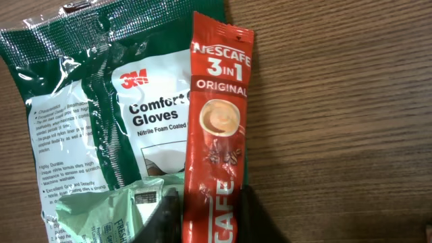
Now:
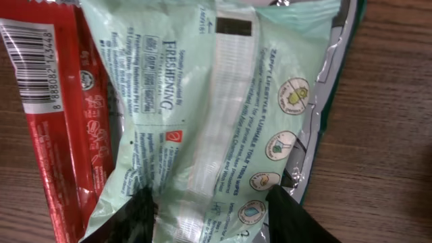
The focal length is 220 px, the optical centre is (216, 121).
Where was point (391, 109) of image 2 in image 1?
[280, 206]
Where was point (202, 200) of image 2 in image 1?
out of view
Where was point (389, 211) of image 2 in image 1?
out of view
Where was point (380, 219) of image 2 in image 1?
out of view
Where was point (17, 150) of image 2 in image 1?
out of view
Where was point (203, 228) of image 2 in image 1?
out of view
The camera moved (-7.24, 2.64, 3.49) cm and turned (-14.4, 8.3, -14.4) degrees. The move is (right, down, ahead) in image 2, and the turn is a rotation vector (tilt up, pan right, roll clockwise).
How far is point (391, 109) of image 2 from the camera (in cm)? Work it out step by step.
Match in image 1: (280, 206)
Lens distortion: small
With the camera's turn undone = (280, 206) rotated by (14.4, -8.3, 14.4) degrees = (229, 154)
Disparity in x = 229 - 391 = -162 px
Pixels from centre = 229 - 216 = 13 px
Depth = (focal length * move right - pixels from centre * move ahead) / disparity = (220 * (-7.24) - 13 * 3.49) / (-162) = (-1592.8 - 45.37) / (-162) = -1638.17 / (-162) = 10.1 cm
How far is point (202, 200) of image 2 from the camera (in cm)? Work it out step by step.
Match in image 1: out of view, so can't triangulate
Estimated depth ≈ 8.5 cm
